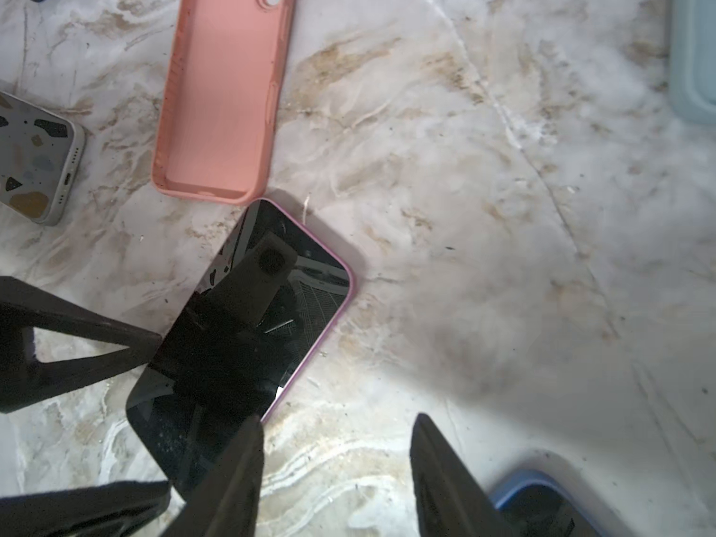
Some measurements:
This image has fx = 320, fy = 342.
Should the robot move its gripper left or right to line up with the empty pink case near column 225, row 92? left
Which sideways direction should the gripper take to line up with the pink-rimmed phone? left
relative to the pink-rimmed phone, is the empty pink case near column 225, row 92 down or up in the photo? up
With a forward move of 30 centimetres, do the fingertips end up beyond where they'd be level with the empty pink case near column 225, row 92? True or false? true
